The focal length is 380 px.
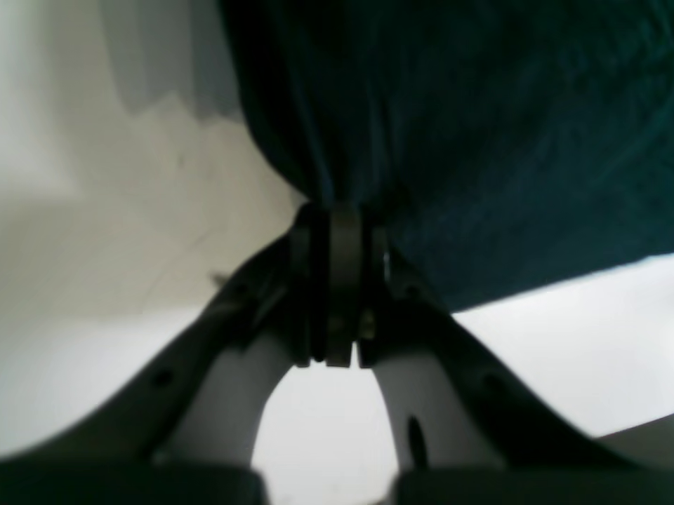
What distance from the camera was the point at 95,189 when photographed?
0.106 m

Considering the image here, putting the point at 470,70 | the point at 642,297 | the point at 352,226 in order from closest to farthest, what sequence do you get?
1. the point at 352,226
2. the point at 470,70
3. the point at 642,297

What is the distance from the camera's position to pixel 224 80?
115 mm

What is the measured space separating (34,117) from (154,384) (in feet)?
0.282

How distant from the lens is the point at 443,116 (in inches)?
5.69

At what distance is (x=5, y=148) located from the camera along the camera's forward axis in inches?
3.83

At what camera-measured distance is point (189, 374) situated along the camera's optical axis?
0.061m

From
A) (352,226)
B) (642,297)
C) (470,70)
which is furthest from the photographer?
(642,297)

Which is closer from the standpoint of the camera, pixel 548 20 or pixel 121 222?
pixel 121 222

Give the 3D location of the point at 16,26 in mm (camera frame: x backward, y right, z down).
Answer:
(-95, -83, -58)

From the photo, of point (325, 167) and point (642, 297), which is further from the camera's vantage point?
point (642, 297)

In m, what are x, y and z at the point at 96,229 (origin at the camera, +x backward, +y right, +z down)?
(-0.107, -0.069, -0.007)

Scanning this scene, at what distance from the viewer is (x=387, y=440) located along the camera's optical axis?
15.6 cm

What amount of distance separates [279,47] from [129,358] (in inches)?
4.14

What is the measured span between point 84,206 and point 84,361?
45mm

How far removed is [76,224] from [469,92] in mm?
144

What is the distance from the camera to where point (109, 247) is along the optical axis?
109mm

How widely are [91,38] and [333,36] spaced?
2.72 inches

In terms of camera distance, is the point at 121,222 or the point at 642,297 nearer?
the point at 121,222

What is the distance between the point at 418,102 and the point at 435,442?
0.366 ft

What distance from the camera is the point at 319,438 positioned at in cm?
14.4

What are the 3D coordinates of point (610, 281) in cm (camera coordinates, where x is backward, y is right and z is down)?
(-20.1, 14.3, 1.5)

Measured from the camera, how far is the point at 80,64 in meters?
0.102
